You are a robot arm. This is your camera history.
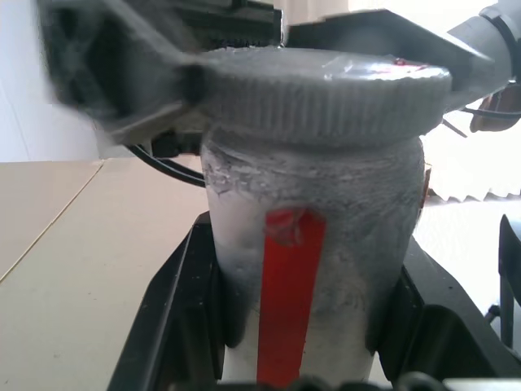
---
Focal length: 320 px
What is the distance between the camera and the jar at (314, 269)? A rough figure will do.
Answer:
roughly 6 centimetres
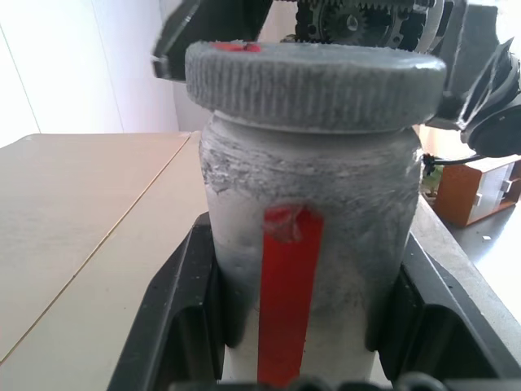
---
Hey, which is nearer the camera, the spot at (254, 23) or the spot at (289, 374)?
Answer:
the spot at (289, 374)
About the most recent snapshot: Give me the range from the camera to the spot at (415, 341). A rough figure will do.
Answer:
roughly 6 centimetres
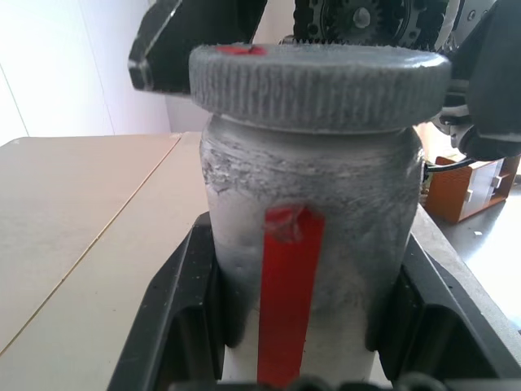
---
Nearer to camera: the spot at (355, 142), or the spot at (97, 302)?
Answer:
the spot at (355, 142)
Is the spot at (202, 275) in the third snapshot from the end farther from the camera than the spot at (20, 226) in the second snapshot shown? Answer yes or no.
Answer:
no
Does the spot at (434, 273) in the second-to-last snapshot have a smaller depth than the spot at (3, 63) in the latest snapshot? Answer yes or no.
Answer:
yes
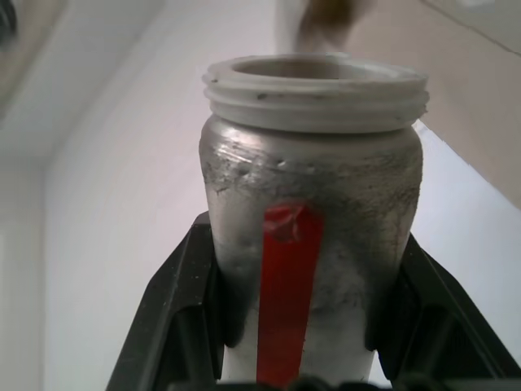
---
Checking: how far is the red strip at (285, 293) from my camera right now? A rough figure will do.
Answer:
roughly 6 centimetres
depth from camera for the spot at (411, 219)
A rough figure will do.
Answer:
roughly 6 centimetres
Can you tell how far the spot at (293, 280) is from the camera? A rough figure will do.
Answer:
roughly 6 centimetres
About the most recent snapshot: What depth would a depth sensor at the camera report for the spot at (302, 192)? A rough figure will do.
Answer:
roughly 5 centimetres
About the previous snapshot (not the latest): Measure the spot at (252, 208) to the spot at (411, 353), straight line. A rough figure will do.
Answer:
roughly 4 centimetres
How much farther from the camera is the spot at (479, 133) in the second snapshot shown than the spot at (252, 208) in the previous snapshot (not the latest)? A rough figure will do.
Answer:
21 centimetres
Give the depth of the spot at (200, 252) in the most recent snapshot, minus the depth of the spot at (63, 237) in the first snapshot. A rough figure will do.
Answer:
-34 centimetres
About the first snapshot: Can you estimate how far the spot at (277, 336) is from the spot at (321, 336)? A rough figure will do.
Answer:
roughly 1 centimetre
